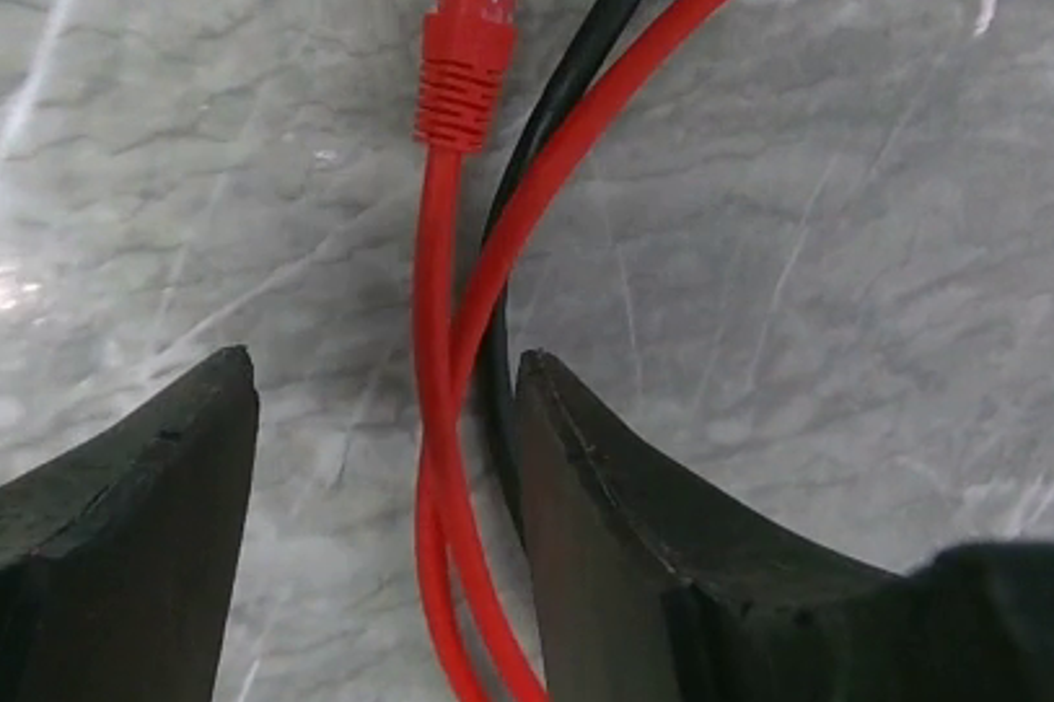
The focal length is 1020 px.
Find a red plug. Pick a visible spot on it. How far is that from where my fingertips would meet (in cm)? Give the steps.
Where the fingertips would meet: pixel (381, 377), depth ≈ 14.9 cm
Red plug: pixel (470, 24), depth ≈ 16.4 cm
Ahead = object depth − fingertip depth = 16.4 − 14.9 = 1.5 cm
Right of the fingertips ≈ 1.4 cm
Down from the fingertips ≈ -5.5 cm
Distance = √(ahead² + right² + down²) = √(1.5² + 1.4² + (-5.5)²) = 5.9 cm
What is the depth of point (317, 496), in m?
0.195
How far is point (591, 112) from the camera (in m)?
0.170
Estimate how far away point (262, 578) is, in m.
0.198
